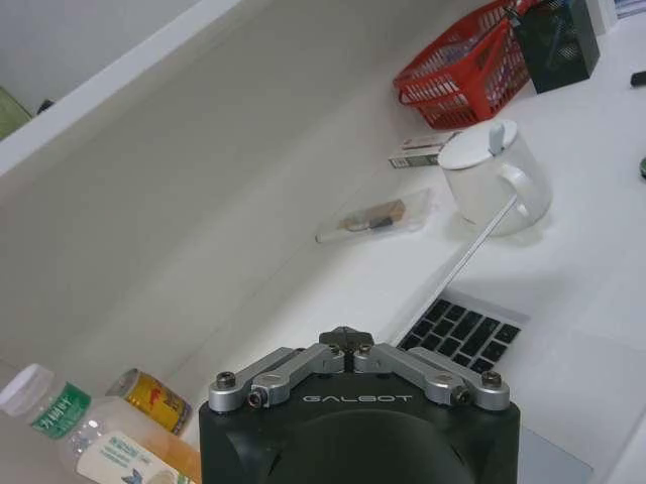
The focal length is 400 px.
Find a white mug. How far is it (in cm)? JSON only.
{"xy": [488, 163], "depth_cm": 37.9}
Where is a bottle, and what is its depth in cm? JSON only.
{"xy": [108, 443], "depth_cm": 33.8}
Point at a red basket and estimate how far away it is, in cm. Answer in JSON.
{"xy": [458, 91], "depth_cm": 60.7}
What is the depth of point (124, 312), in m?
0.57
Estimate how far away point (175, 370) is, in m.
0.62
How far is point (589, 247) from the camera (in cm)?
35.1
